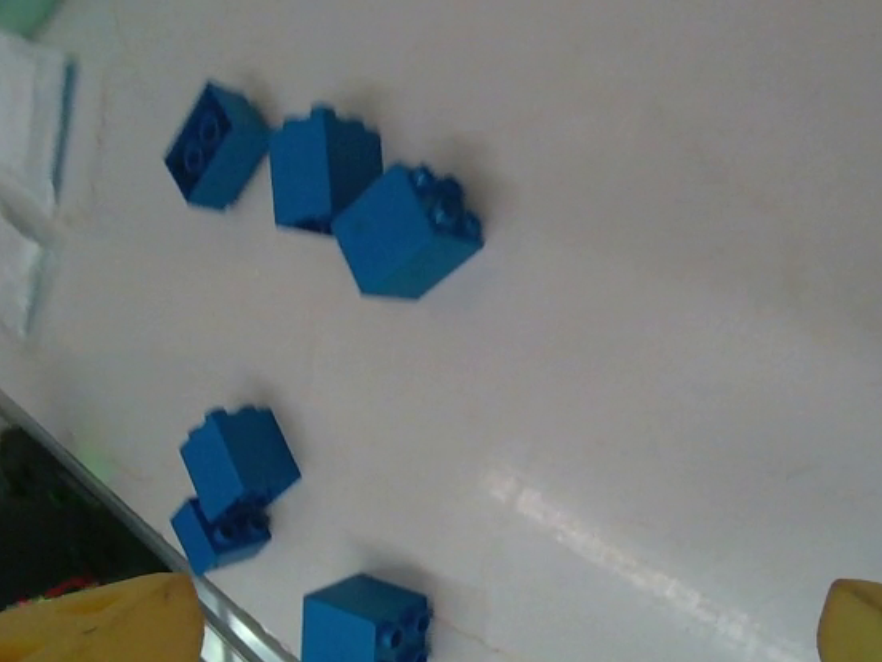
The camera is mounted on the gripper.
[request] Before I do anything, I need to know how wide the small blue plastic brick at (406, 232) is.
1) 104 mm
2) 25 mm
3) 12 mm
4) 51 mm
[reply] 4)
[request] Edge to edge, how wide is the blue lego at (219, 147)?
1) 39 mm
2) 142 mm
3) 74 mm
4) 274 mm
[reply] 1)
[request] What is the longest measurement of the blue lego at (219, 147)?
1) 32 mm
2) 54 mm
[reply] 2)
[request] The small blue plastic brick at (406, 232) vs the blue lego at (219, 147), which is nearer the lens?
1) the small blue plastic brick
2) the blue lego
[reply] 1)
